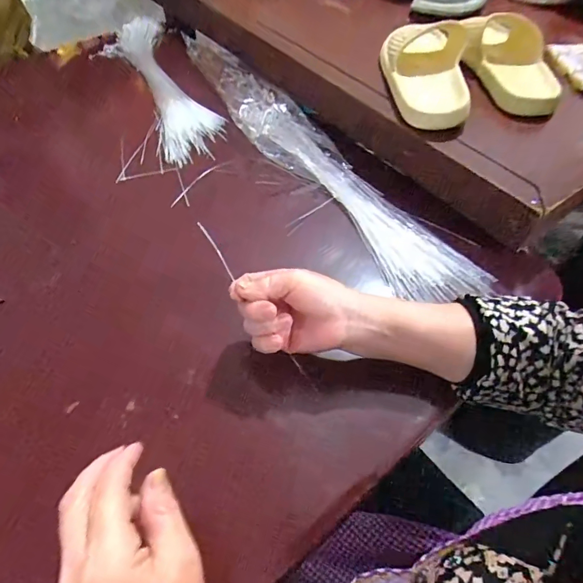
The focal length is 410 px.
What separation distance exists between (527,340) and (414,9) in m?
0.633

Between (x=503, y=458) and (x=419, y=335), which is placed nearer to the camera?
(x=419, y=335)

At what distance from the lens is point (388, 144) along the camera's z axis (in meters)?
0.584

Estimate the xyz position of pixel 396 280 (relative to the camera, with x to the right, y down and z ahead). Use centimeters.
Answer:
(12.2, -1.2, 47.6)

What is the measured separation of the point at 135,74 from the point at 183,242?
0.365m

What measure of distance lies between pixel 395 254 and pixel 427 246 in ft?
0.149

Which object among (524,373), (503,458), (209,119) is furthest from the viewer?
(503,458)

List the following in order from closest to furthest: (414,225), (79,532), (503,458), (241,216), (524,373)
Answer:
(79,532), (524,373), (414,225), (241,216), (503,458)

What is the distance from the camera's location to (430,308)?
38.0cm

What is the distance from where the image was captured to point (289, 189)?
22.44 inches

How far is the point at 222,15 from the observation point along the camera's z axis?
0.752 metres

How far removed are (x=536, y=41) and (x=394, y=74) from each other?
11.79 inches

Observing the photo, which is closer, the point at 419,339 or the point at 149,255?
the point at 419,339

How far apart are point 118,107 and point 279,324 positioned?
23.26 inches

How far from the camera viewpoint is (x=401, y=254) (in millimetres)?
487

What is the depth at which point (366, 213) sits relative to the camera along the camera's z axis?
1.759 ft

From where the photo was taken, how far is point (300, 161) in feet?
1.892

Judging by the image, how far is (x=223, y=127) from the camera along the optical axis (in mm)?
658

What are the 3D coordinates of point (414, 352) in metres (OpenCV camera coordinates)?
(0.112, 0.055, 0.373)

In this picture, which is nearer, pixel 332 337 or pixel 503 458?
pixel 332 337

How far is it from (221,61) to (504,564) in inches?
31.64

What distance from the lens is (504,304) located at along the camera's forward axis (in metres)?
0.377

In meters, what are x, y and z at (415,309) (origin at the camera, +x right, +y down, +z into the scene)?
(0.114, 0.017, 0.376)
